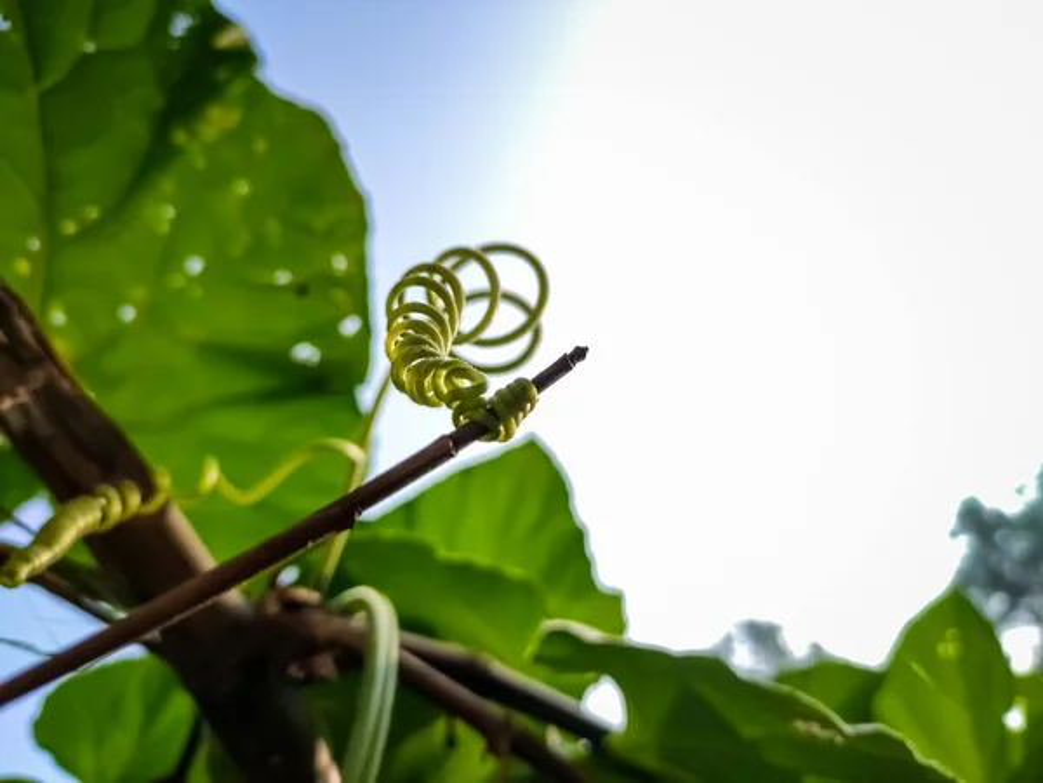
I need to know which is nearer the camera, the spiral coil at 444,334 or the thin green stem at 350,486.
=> The spiral coil.
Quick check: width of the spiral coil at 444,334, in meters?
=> 0.020 meters.
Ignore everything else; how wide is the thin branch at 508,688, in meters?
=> 0.006 meters.
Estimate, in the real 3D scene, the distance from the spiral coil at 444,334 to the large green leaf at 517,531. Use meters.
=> 0.133 meters.
